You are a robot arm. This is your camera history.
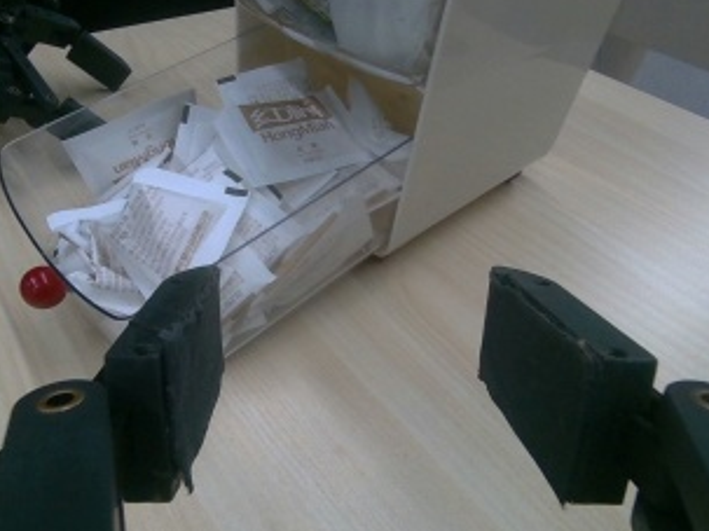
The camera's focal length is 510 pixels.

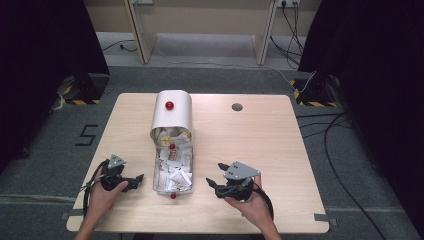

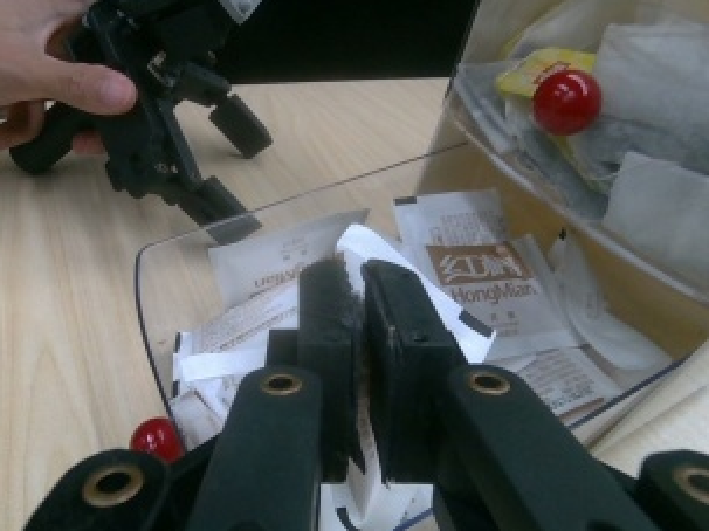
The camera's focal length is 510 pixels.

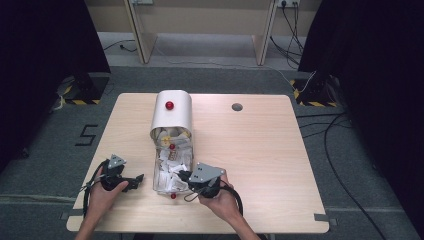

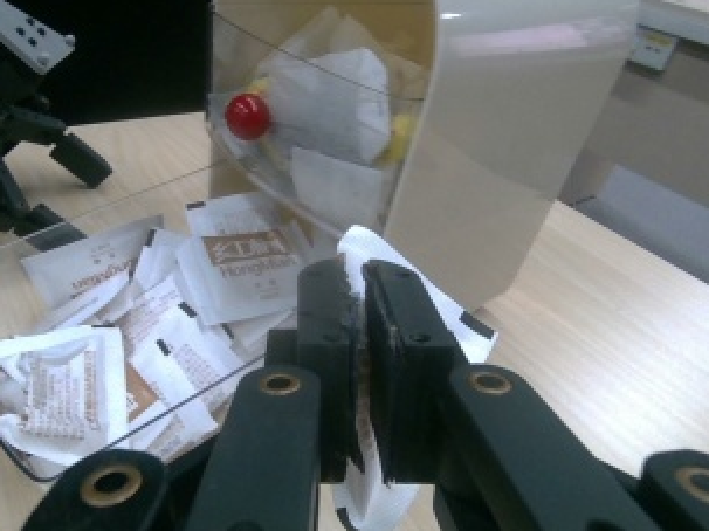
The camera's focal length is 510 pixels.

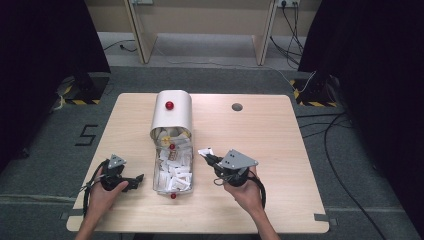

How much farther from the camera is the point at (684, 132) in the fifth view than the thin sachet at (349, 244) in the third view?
1.253 m
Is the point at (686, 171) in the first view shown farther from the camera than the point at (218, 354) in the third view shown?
yes
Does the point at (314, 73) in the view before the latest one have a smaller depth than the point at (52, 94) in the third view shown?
yes
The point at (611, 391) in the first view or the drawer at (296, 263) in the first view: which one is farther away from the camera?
the drawer at (296, 263) in the first view
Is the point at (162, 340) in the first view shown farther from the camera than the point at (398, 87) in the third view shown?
no
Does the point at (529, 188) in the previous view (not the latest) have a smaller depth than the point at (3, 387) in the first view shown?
no
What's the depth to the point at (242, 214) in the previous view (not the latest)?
0.266 m
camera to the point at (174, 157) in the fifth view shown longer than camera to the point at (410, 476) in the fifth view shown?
yes
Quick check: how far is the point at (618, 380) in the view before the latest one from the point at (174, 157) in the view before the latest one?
0.373 m
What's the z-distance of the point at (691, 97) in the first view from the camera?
1.635 m
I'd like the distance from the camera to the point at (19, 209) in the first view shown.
0.187 m
